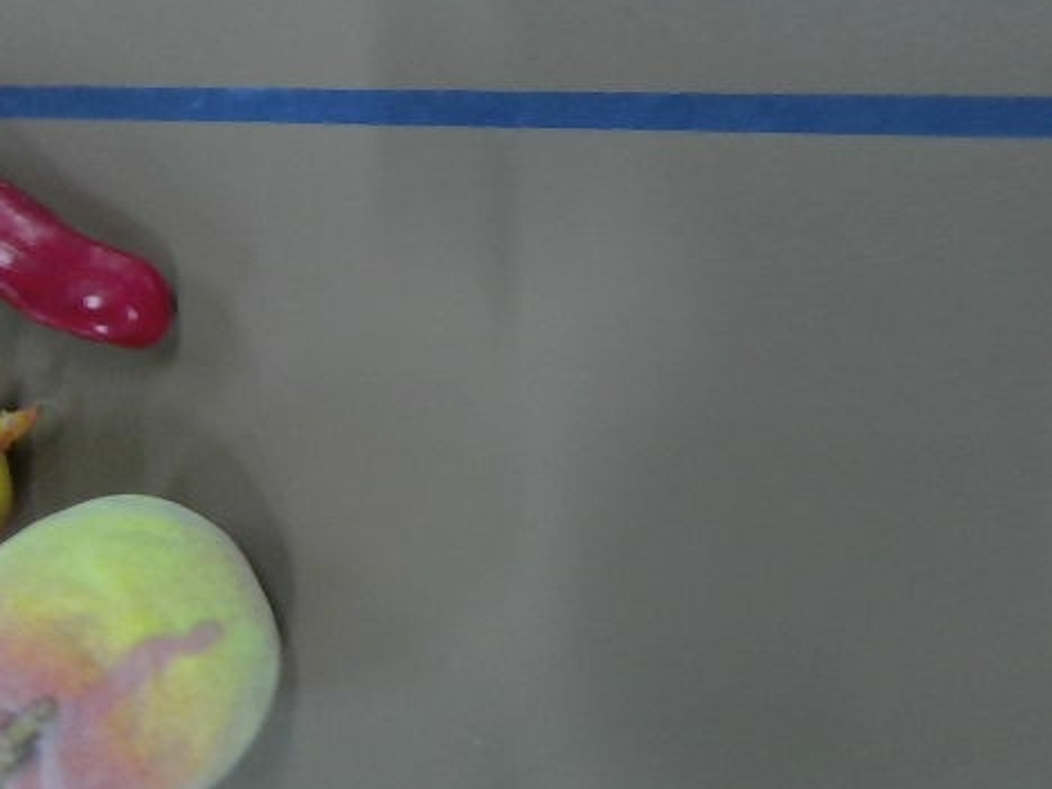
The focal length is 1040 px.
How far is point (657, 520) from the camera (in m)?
0.280
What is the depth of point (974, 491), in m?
0.261
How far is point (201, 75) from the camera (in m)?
0.304
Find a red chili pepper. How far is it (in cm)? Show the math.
Pixel: (86, 288)
Edges: (9, 300), (58, 216)
Size in pixels = √((58 − 9)² + (300 − 216)²) = 97 px
Actual size ≈ 2.7 cm
Distance = focal length × actual size ÷ size in pixels = 1040 × 2.7 ÷ 97 = 28.9 cm
